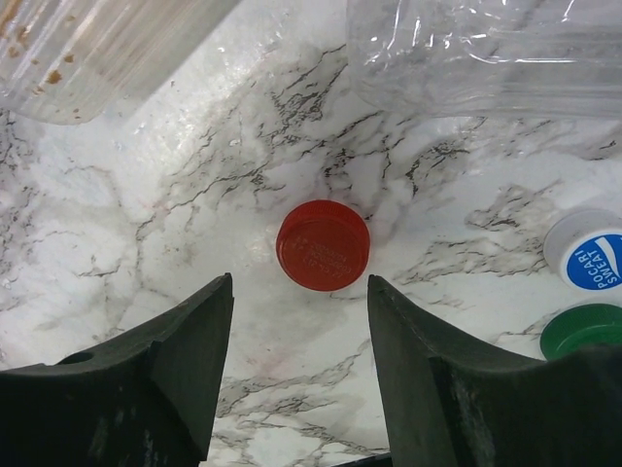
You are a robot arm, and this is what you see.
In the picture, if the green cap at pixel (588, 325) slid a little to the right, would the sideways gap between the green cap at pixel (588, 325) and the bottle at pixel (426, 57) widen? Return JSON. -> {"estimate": "yes"}
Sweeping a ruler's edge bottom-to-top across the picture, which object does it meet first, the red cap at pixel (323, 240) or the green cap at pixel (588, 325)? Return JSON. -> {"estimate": "the green cap"}
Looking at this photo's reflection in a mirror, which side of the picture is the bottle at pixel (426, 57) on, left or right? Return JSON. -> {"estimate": "left"}
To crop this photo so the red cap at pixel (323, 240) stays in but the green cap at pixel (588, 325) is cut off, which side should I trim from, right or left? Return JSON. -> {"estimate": "right"}
